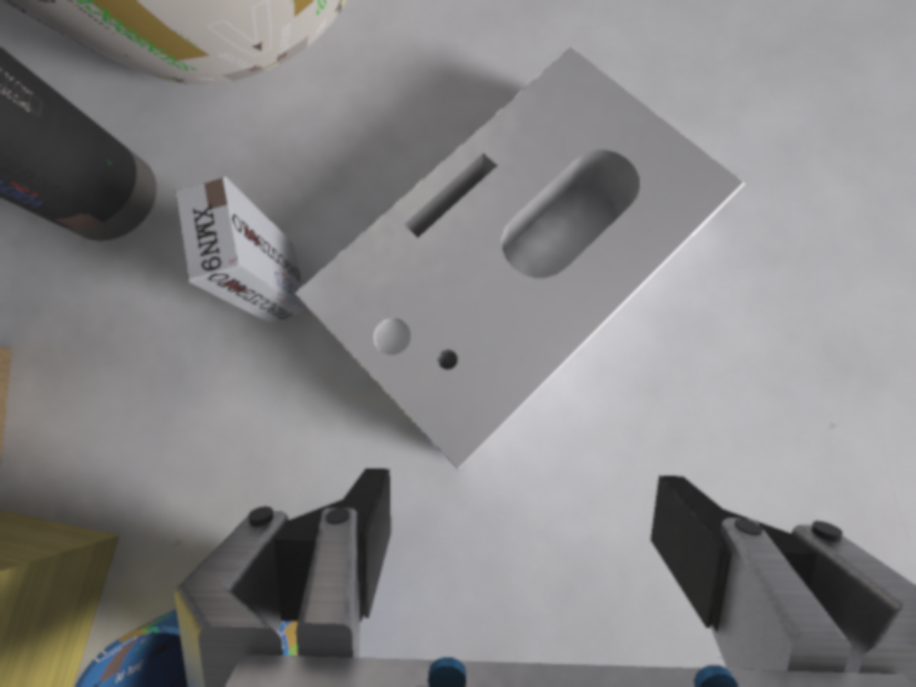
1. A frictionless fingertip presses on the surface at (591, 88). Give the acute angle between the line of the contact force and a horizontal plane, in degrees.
90 degrees.
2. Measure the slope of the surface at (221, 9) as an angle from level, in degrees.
74 degrees.
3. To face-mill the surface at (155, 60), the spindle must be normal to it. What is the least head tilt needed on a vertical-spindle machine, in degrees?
68 degrees.
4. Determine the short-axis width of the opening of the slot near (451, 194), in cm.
1 centimeter.
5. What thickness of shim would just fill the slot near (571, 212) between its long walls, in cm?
3 centimeters.
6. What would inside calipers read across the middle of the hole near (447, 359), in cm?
1 centimeter.
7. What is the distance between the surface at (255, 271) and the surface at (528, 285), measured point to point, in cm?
12 centimeters.
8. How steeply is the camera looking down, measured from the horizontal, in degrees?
78 degrees.
